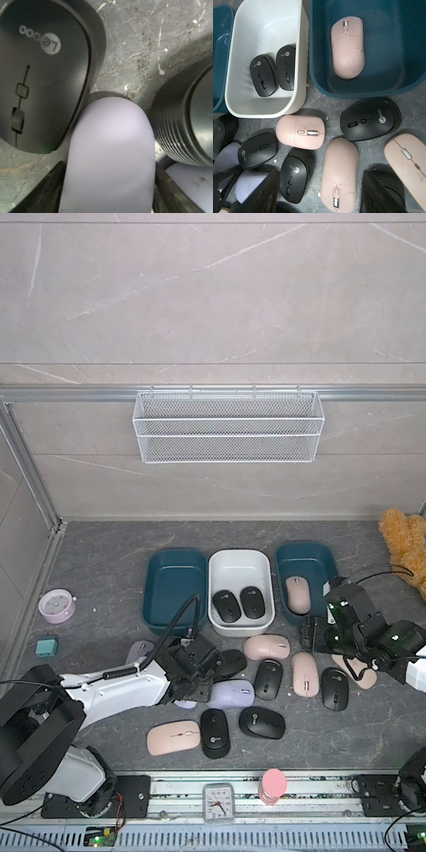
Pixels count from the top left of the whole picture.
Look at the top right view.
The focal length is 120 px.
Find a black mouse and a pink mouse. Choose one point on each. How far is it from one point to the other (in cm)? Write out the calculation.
Black mouse: at (296, 175), depth: about 21.3 cm
Pink mouse: at (339, 175), depth: about 18.6 cm
Offset in the image plane: about 7.5 cm
Depth offset = 21.3 - 18.6 = 2.7 cm
Straight-line distance = sqrt(offset in the image plane^2 + depth offset^2) = sqrt(7.5^2 + 2.7^2) = 8.0 cm
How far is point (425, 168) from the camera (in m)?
0.166
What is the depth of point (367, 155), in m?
0.211
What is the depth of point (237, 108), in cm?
24.2
